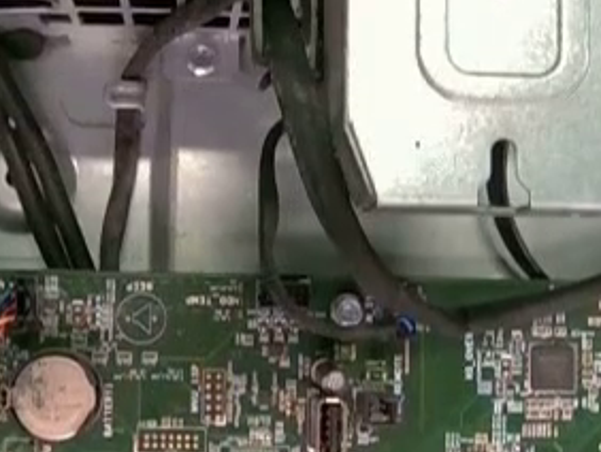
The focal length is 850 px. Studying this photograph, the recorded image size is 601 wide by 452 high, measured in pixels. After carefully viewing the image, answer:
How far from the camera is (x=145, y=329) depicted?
20.4 centimetres

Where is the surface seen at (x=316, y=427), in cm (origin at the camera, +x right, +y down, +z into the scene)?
(0.3, 4.7, 19.8)

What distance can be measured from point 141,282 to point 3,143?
0.051 m

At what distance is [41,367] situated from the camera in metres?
0.193

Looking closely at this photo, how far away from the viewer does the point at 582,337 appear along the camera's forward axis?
21.9 cm

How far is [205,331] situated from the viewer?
8.10 inches

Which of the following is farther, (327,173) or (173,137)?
(173,137)

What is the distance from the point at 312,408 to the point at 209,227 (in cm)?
5.5

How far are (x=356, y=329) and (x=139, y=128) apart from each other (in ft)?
0.251

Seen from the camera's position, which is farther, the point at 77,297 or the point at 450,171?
the point at 77,297

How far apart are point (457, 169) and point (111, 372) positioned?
108 millimetres

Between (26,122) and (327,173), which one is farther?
(26,122)

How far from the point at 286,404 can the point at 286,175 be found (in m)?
0.060

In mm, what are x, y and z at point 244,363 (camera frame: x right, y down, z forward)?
(-14, 34, 206)

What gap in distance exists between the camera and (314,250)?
0.725 feet

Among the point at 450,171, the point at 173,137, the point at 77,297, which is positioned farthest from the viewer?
the point at 173,137

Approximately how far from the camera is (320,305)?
210 millimetres

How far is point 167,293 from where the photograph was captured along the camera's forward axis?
0.205 metres

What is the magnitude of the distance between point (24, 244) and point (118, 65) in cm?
5.4

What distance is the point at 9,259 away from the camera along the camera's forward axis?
216mm

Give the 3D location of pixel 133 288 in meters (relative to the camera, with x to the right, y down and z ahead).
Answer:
(-0.041, 0.015, 0.204)

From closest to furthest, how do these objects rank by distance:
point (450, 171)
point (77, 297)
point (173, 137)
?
point (450, 171), point (77, 297), point (173, 137)

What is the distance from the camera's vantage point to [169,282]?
0.675 ft
